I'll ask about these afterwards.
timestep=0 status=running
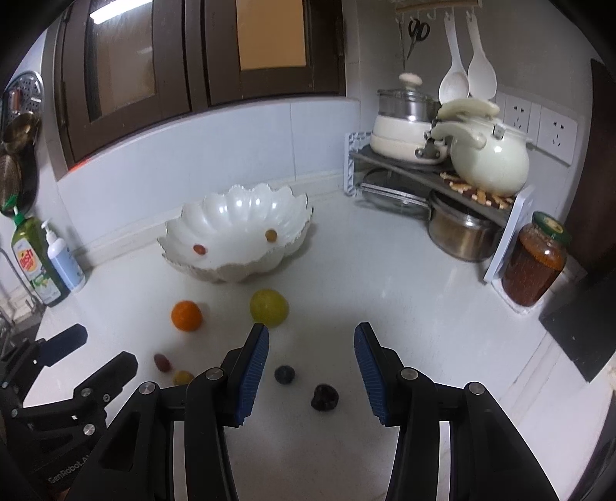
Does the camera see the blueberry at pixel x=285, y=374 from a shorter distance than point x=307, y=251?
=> Yes.
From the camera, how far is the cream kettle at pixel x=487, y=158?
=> 26.7 cm.
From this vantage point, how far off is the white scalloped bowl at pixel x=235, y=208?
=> 49.8 cm.
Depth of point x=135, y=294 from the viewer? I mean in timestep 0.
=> 35.1 cm.
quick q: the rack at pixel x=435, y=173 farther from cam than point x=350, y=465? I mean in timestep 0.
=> Yes.
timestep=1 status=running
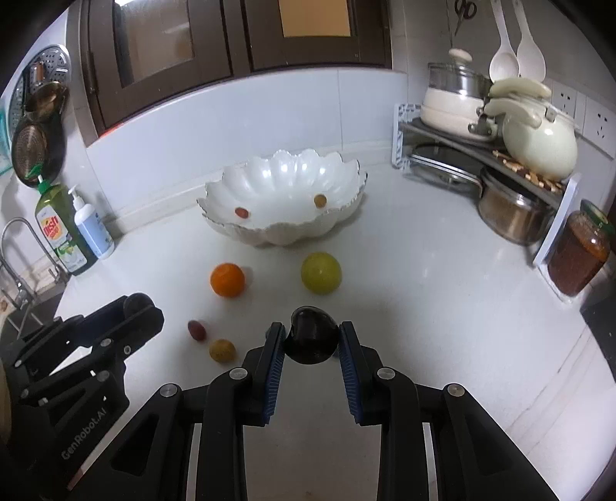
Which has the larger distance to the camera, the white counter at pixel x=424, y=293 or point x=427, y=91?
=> Point x=427, y=91.
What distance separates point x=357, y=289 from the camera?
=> 28.7 cm.
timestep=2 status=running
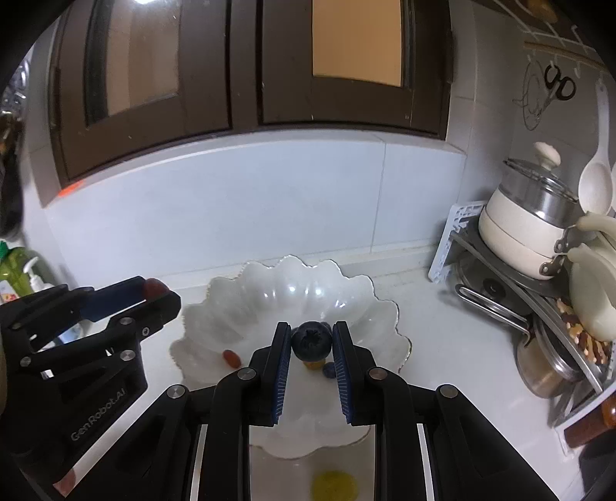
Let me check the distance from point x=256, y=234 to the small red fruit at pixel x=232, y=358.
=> 18.3 cm.
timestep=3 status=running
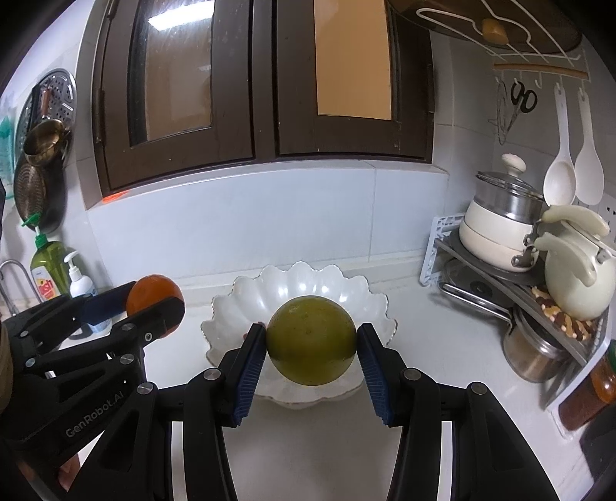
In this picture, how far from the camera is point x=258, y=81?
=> 33.7 cm.
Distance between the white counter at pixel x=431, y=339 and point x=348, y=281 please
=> 18.8 cm.
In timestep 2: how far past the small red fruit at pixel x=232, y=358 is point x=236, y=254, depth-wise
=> 7.9 cm.
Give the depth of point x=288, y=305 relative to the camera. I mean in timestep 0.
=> 30.6 cm.
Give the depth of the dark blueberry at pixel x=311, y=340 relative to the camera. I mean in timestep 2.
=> 11.6 cm.
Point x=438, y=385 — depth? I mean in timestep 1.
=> 18.9 cm.
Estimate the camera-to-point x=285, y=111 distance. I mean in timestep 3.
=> 37.9 cm.
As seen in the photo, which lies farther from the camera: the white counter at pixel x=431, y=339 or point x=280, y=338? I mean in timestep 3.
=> The white counter at pixel x=431, y=339.
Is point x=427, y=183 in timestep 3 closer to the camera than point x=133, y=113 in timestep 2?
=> No.
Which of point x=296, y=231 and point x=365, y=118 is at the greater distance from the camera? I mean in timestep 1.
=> Point x=365, y=118.
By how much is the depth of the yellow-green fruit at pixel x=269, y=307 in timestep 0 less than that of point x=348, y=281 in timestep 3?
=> 14.4 cm.
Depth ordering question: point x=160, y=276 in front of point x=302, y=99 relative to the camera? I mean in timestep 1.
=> Yes.
